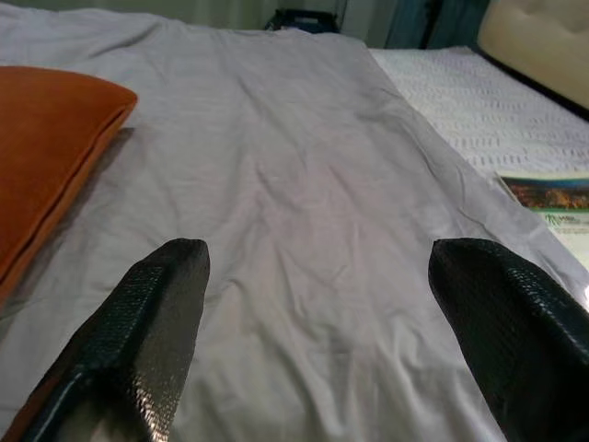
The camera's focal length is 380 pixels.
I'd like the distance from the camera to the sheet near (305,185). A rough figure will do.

About 54 cm

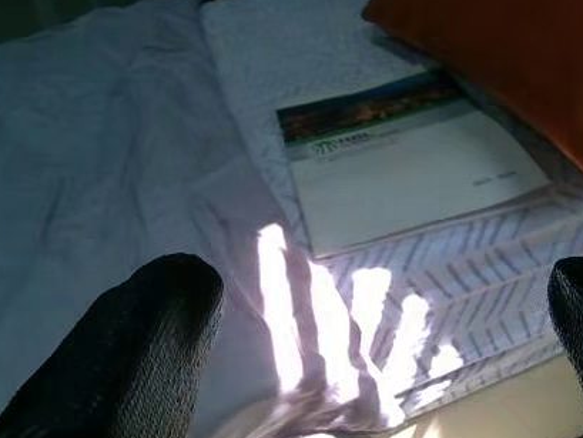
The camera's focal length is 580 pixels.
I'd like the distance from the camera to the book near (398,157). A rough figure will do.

About 54 cm

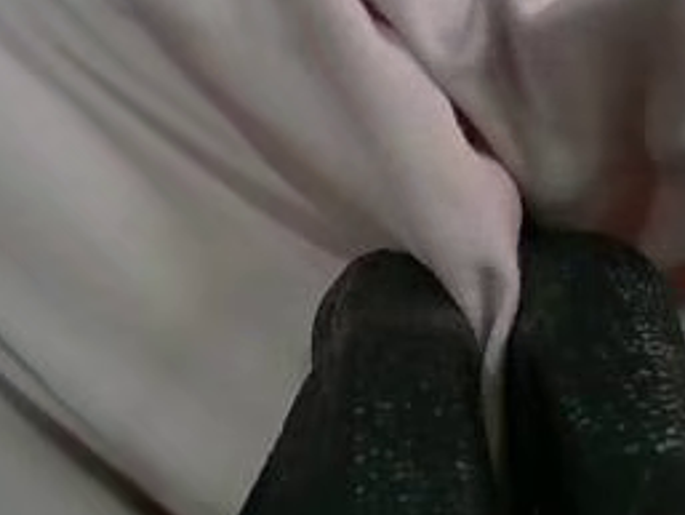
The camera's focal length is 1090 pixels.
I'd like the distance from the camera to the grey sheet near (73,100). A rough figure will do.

About 13 cm

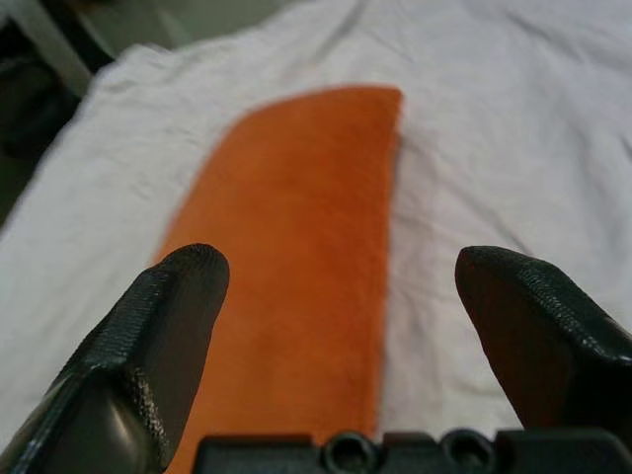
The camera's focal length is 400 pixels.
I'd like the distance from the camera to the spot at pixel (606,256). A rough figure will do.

About 31 cm

